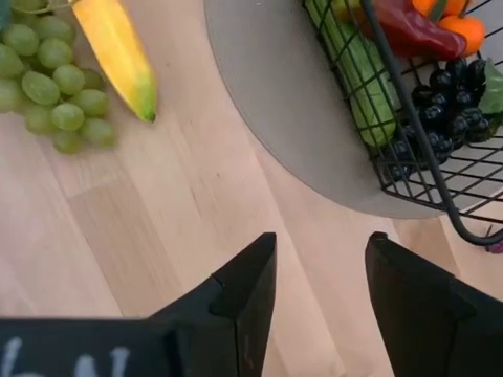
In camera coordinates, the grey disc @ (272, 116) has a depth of 28.0cm.
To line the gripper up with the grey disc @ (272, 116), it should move 2.7cm to the left and 1.3cm up.
